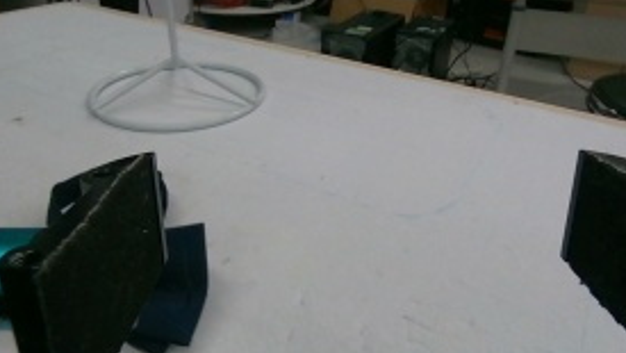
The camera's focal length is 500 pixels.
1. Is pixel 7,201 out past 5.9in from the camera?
yes
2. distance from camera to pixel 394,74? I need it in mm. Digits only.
453
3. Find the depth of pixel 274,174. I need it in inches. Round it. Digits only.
12
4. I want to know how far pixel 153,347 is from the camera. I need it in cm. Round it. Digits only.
19
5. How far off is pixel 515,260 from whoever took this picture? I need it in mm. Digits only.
236
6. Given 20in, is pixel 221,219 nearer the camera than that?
yes
